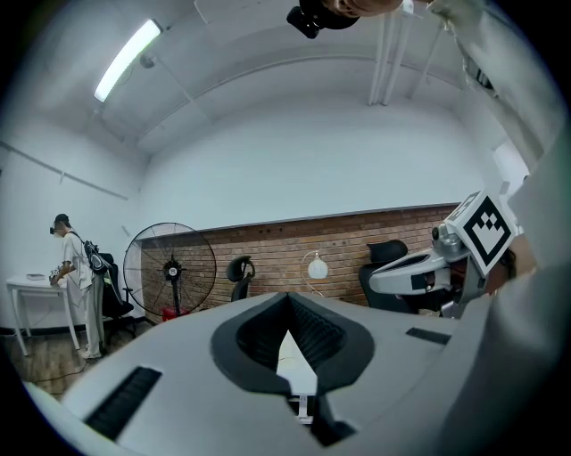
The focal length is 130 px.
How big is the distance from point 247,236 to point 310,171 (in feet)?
2.73

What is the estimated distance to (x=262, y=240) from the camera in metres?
1.23

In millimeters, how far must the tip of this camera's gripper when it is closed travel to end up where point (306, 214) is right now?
967

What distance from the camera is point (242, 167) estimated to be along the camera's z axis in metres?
1.25

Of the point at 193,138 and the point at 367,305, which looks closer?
the point at 367,305

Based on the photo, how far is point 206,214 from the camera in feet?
4.08

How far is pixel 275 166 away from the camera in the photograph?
1.18m

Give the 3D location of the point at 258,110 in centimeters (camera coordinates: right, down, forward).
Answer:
(-38.2, -151.0, 138.7)

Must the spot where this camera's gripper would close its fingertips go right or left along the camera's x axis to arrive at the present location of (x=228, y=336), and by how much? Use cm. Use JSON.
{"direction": "left", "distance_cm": 3.6}

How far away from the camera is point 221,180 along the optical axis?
1.28 meters

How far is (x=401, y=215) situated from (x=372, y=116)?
45.51 inches

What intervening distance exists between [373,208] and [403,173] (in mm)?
514

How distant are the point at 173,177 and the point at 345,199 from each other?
217.0cm

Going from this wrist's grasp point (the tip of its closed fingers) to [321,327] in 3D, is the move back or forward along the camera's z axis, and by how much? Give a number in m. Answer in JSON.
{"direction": "back", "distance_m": 0.042}

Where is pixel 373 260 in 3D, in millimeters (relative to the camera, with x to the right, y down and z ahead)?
(602, 233, 843)

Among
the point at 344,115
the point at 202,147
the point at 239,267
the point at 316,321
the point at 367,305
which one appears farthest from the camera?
the point at 202,147

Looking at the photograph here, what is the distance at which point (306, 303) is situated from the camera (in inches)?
3.51

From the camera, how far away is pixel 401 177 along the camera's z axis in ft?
3.13

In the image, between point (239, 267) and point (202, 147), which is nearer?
point (239, 267)

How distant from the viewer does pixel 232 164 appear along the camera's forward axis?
4.229 feet

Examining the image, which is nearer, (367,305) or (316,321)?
(316,321)

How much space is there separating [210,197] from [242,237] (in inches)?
21.74

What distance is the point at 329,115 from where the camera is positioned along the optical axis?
118.8 centimetres

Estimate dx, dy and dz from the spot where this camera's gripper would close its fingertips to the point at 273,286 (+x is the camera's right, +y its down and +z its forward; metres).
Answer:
(-0.137, 0.469, 1.021)

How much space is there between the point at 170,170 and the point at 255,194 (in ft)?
5.23

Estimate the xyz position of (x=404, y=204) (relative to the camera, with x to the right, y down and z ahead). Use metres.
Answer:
(0.983, -0.197, 0.918)

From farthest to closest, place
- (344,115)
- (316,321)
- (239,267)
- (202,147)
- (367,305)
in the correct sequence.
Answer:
(202,147) → (344,115) → (367,305) → (239,267) → (316,321)
